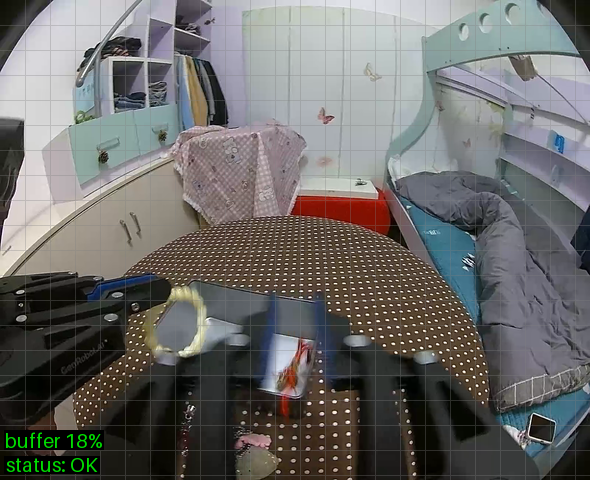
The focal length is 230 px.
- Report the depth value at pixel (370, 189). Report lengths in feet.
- 4.9 feet
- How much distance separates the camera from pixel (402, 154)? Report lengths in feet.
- 5.0 feet
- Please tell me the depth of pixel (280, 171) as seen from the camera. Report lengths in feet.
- 4.2 feet
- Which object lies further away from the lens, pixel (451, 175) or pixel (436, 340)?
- Pixel (451, 175)
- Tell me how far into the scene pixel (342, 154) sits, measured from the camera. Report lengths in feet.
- 5.3 feet
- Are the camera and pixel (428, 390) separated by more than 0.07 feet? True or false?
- True
